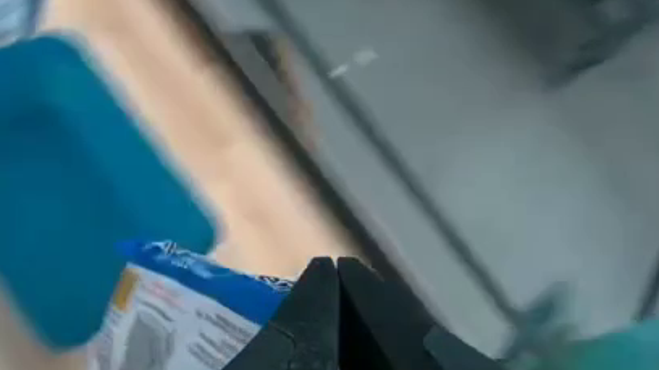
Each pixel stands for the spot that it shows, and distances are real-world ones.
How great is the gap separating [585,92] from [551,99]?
383 mm

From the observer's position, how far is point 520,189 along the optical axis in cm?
234.5

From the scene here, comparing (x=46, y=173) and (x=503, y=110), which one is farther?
(x=503, y=110)

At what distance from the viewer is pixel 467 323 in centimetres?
183.3

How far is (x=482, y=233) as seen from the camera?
207.4 cm

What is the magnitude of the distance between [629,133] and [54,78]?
11.263 feet

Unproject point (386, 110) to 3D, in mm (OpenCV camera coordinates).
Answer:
(224, -295, 2114)

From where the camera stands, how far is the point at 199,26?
1.710 feet

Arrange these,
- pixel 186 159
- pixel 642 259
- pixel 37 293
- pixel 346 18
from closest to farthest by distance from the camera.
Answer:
pixel 37 293, pixel 186 159, pixel 346 18, pixel 642 259

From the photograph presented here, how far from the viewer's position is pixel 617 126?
10.312 ft

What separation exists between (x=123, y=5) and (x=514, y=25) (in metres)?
2.92

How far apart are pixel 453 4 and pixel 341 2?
0.78 metres

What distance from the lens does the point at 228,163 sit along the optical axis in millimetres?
468

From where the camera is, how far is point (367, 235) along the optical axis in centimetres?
50.5

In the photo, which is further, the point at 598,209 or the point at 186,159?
the point at 598,209

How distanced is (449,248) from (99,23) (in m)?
1.67

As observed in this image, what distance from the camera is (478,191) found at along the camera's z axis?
2.18 meters

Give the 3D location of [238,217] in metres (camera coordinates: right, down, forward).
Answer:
(-0.079, 0.028, 0.449)

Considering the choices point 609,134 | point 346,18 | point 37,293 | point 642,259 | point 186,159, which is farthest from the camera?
point 609,134

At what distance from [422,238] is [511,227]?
0.49 meters

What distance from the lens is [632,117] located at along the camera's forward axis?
3307 mm

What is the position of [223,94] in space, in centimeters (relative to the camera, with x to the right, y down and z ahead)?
(-10.3, -8.7, 50.1)

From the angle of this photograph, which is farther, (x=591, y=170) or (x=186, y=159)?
(x=591, y=170)
